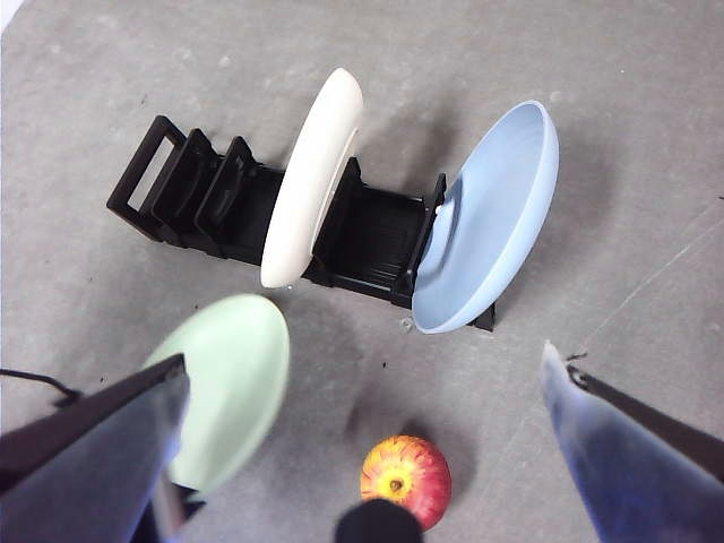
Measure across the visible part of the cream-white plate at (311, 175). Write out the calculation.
Real span: about 18.0 cm
Edge pixels: (271, 288), (350, 72)
Apparent span = sqrt((350 - 271)^2 + (288 - 72)^2) = 230 px
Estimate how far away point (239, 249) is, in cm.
52.7
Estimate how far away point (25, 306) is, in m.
0.588
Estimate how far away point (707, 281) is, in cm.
44.6
